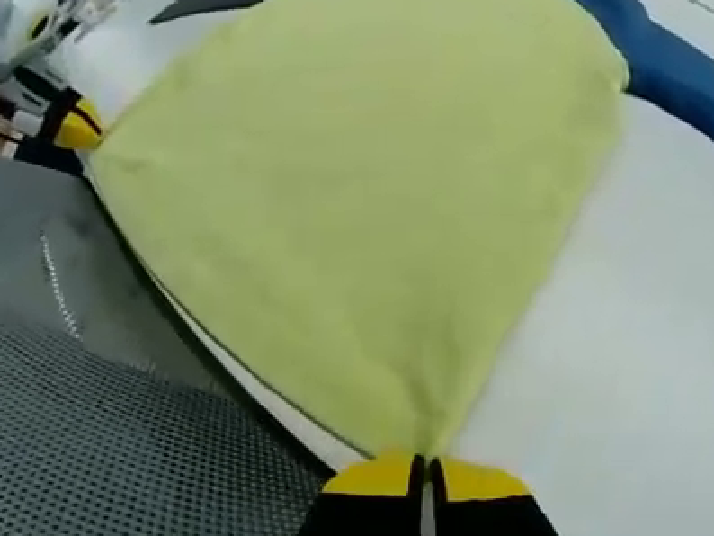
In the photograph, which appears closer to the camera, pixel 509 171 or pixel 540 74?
pixel 509 171

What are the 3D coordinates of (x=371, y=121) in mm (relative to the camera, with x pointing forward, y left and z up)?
(194, -5, 79)

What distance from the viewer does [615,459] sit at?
0.10 m

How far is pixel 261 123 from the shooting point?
0.715ft

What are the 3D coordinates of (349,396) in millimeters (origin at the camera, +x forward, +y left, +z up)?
(133, 4, -46)

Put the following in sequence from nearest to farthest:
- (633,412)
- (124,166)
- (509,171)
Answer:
(633,412)
(509,171)
(124,166)

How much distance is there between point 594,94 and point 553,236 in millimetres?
107

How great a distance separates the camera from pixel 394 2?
267mm

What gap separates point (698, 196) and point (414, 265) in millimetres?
153

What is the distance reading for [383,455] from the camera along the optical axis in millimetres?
107

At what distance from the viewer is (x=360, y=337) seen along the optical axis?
0.14m

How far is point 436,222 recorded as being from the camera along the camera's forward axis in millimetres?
156

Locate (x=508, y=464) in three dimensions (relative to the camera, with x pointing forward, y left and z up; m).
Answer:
(0.110, -0.050, -0.068)

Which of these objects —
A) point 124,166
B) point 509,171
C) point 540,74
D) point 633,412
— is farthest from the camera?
point 124,166

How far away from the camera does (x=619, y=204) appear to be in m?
0.14

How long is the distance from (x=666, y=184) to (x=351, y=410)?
0.600 ft

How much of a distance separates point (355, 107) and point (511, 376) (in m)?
0.16

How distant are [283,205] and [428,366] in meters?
0.10

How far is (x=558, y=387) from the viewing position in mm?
117

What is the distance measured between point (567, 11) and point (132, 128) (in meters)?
0.37

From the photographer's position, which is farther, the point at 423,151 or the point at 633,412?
the point at 423,151

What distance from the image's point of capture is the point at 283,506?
0.430 ft
